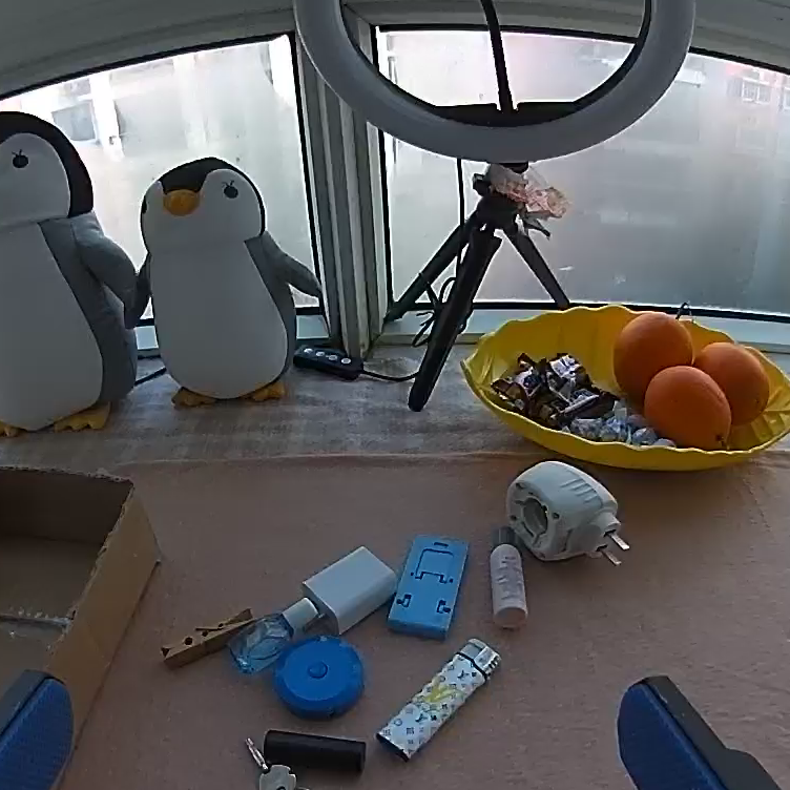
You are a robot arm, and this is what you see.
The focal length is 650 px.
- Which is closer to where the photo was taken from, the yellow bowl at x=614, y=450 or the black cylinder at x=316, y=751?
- the black cylinder
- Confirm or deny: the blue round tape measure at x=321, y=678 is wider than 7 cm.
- no
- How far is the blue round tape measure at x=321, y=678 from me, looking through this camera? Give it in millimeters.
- 342 mm
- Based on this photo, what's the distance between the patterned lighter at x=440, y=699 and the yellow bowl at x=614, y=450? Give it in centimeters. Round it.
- 21 cm
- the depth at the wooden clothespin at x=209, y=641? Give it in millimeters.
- 370 mm
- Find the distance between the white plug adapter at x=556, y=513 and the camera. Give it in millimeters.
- 374 mm
